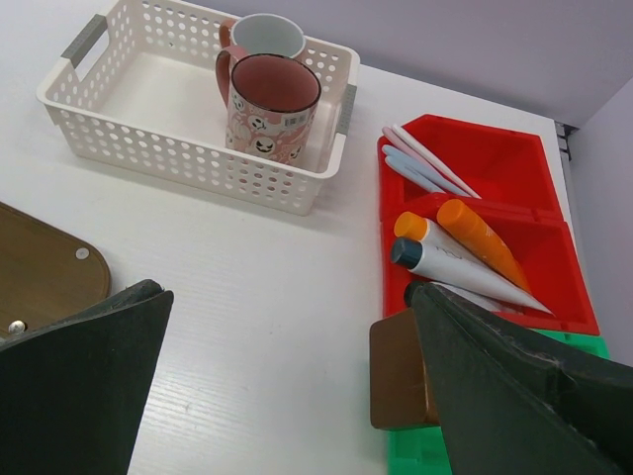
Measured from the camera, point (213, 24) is 50.8 cm away.
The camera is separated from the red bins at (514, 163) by 52.0 cm.
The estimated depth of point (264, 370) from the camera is 38.2 cm.
